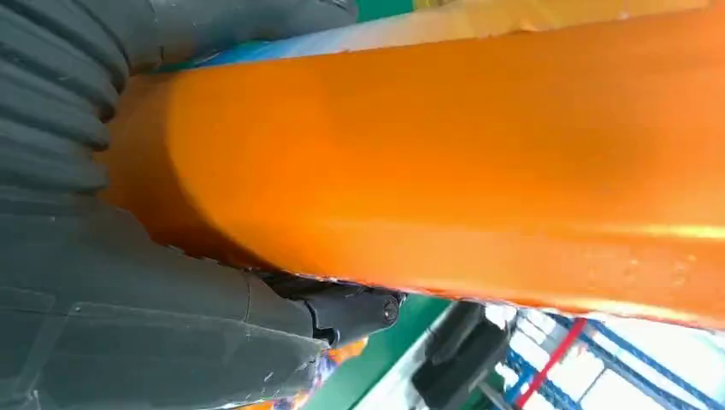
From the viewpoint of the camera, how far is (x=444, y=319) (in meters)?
0.784

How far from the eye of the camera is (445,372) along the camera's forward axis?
0.849m
